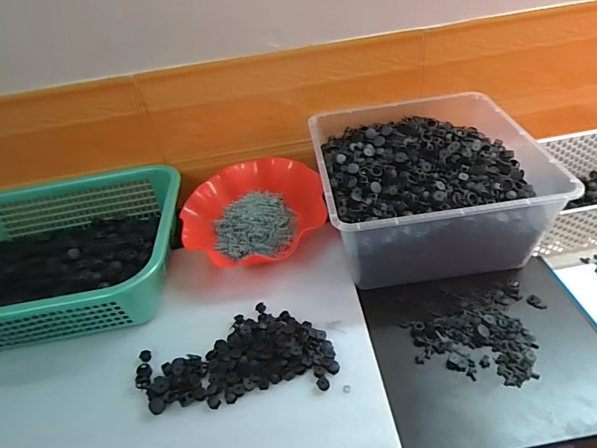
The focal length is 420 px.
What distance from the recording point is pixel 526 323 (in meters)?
0.521

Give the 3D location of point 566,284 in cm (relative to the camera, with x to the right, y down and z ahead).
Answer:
(43.8, 9.8, 68.4)

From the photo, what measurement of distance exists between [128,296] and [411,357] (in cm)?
35.3

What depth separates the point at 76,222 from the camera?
2.540ft

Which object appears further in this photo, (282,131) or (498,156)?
(282,131)

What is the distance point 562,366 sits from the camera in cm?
47.5

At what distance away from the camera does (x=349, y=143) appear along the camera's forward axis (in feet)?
2.108

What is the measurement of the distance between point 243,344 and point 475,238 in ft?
1.050

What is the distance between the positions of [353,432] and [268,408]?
0.321 feet

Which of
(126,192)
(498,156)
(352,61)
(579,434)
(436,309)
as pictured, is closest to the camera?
(579,434)

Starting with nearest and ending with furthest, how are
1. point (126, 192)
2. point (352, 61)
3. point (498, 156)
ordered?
point (498, 156)
point (352, 61)
point (126, 192)

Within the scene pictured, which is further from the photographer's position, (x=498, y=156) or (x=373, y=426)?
(x=498, y=156)

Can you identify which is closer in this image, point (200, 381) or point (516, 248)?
point (200, 381)

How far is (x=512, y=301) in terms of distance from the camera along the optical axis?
1.805 ft

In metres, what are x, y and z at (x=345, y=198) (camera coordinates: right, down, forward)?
(0.063, -0.034, 0.561)

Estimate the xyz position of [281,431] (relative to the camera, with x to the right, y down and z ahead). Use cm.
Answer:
(-1.8, 22.3, 45.8)

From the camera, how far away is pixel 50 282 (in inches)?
22.65

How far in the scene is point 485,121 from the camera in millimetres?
712

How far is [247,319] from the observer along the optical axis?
0.556 metres

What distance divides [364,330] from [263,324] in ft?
0.422

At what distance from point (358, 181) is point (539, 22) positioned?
41.5 cm

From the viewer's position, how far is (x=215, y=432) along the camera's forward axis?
46.8 cm

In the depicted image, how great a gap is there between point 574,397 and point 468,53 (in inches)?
20.85
